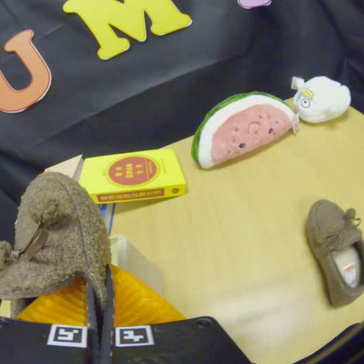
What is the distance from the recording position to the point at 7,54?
18.93 inches

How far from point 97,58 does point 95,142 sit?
366mm

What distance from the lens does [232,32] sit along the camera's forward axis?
23.93 inches

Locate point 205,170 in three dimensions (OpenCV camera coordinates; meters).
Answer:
(0.064, -0.036, 0.616)

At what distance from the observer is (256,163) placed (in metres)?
0.563

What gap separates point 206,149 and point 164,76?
1.143 ft

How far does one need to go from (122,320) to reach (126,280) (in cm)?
4.1

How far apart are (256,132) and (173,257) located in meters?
0.382

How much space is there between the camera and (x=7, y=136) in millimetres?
678

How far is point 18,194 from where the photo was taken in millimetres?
864

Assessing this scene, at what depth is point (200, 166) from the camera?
2.078 feet

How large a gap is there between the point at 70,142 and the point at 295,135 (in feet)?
2.593

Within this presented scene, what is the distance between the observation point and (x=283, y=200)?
43.9 centimetres

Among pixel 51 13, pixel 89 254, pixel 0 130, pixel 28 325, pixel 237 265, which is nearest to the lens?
pixel 28 325

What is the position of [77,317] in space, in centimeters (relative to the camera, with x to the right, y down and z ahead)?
(-4.0, 7.3, 7.6)

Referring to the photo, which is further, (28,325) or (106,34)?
(106,34)

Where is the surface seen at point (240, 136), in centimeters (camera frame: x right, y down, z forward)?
(15.1, -12.2, 53.5)

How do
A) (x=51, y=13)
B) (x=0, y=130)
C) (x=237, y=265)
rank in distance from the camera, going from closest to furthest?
(x=237, y=265) < (x=51, y=13) < (x=0, y=130)

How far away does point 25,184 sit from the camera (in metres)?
0.847

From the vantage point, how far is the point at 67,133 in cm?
74.2

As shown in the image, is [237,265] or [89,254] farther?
[237,265]

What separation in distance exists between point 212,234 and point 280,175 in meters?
0.225

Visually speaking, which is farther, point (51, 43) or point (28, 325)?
point (51, 43)
